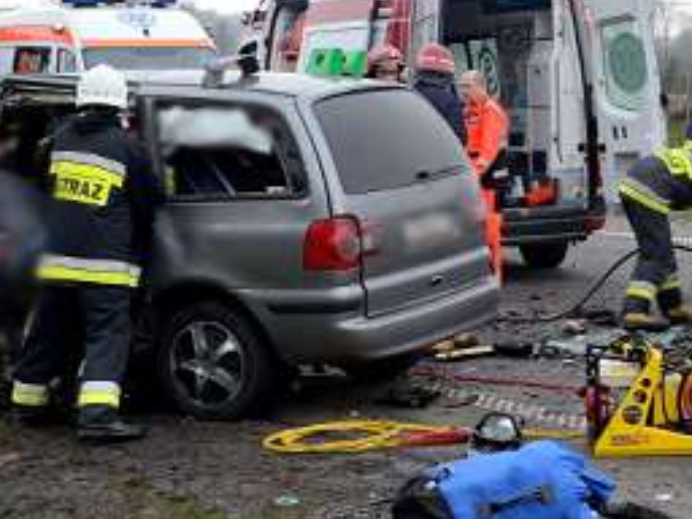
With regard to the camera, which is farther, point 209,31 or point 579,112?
point 209,31

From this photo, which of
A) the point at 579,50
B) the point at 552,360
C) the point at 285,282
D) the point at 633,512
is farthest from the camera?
the point at 579,50

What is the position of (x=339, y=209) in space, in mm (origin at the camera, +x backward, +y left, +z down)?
(-6780, 26, -223)

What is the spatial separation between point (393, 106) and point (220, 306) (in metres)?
1.30

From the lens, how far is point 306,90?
706cm

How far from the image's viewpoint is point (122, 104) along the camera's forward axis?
431 centimetres

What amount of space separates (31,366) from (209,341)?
2.72 ft

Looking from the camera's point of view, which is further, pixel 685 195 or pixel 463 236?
pixel 685 195

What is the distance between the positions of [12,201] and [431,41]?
9373 millimetres

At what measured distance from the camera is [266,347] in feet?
23.2

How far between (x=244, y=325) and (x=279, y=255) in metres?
0.45

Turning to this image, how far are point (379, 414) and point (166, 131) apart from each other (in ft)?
16.3

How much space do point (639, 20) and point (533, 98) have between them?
1045 mm

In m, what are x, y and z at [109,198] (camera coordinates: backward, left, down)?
(-4.49, 0.68, -0.17)

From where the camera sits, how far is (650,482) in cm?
581

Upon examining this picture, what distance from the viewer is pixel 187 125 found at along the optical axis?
7.60ft

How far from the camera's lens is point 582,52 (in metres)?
11.6

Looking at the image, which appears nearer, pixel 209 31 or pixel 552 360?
pixel 552 360

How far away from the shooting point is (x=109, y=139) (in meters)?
3.87

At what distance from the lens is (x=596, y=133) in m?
11.6

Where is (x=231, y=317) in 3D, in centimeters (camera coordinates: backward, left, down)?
(-707, 53, 27)

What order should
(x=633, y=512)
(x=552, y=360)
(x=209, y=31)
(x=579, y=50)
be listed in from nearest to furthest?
(x=633, y=512) → (x=552, y=360) → (x=579, y=50) → (x=209, y=31)

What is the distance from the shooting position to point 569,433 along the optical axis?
673 centimetres
